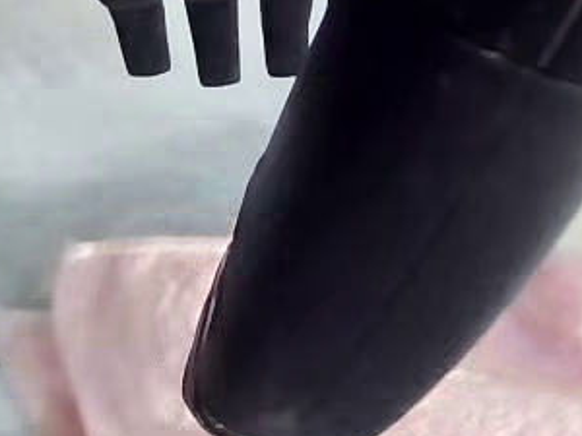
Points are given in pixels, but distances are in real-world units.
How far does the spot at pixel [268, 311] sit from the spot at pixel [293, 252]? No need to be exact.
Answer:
1 centimeter
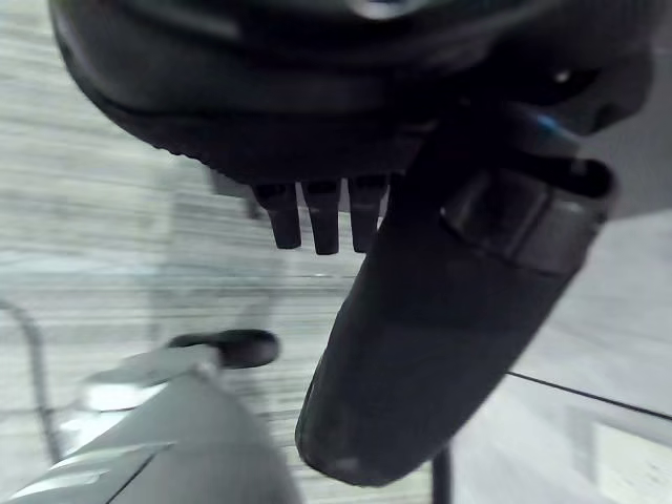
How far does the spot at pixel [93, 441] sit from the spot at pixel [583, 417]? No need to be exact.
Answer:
55 centimeters
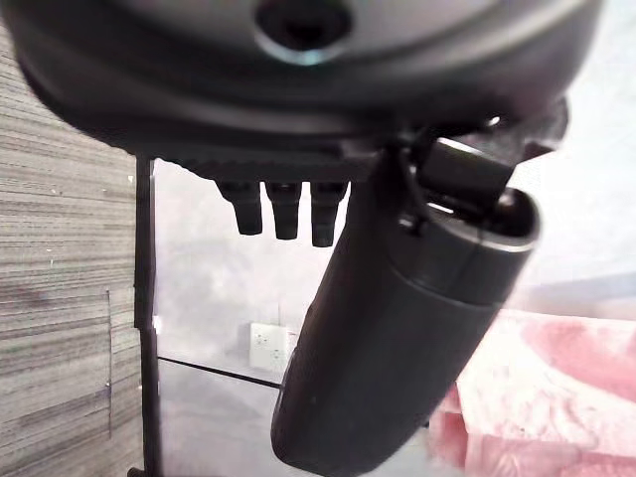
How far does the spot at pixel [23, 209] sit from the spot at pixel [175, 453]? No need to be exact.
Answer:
63 centimeters
